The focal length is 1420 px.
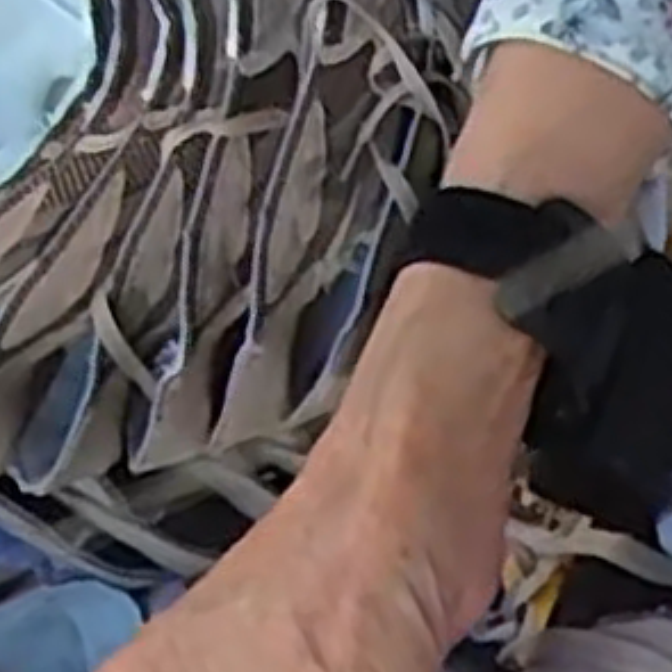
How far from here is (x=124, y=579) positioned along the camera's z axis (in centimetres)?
78.2

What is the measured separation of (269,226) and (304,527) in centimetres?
30.2

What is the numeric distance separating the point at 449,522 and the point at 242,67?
0.318 meters

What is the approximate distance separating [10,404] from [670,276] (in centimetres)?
30.9

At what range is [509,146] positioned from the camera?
35.1 centimetres

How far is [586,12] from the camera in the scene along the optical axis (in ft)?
1.157

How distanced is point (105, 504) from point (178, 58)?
0.265 meters

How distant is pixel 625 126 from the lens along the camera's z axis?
14.09 inches

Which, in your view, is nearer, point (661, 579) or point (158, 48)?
point (661, 579)

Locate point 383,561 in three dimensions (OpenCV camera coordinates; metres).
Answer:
(0.010, 0.047, 0.309)

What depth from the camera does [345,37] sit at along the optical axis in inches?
23.57

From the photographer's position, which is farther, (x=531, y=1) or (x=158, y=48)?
(x=158, y=48)

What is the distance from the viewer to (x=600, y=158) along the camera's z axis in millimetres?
353

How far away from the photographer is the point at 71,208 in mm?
577

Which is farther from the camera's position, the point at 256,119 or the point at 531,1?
the point at 256,119

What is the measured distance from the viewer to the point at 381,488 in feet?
1.036

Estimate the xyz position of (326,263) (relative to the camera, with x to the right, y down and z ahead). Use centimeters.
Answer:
(-0.4, -3.3, 64.1)

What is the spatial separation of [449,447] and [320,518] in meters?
0.033

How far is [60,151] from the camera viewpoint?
1.830 ft

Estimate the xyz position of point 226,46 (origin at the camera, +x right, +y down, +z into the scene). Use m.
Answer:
(-0.046, -0.121, 0.588)

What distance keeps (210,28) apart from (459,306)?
0.963ft
